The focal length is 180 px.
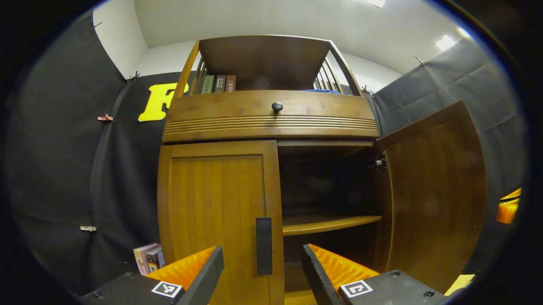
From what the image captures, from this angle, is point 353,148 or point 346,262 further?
point 353,148

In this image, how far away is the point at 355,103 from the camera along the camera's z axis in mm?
440

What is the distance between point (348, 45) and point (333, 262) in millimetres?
2769

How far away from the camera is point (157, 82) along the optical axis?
0.908 metres

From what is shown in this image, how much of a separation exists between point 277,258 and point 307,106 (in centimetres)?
41.4

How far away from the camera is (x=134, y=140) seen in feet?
2.425

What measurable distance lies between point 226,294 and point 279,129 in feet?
1.561

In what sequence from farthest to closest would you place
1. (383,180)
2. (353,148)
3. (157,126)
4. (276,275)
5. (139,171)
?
(157,126) > (139,171) > (353,148) > (383,180) > (276,275)

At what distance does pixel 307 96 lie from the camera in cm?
43.6

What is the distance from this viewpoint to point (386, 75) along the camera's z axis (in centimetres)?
201.1

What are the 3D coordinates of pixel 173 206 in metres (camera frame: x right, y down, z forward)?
(-0.214, 0.131, 0.319)

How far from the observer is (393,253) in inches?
10.81

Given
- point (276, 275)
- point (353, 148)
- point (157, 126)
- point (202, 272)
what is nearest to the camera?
point (202, 272)

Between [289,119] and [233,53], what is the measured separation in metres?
0.582

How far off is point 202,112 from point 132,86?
101.1 centimetres

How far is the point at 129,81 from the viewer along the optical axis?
2.801ft

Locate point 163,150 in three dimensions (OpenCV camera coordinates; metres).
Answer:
(-0.255, -0.011, 0.354)

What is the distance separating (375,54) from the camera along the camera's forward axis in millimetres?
1917

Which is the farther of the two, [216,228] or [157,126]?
[157,126]

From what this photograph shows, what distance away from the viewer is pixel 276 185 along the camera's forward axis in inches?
14.23

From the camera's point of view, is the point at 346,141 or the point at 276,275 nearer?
the point at 276,275

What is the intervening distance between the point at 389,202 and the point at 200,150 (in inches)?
18.27

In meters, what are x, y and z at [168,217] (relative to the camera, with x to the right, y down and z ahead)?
(-0.226, 0.159, 0.306)
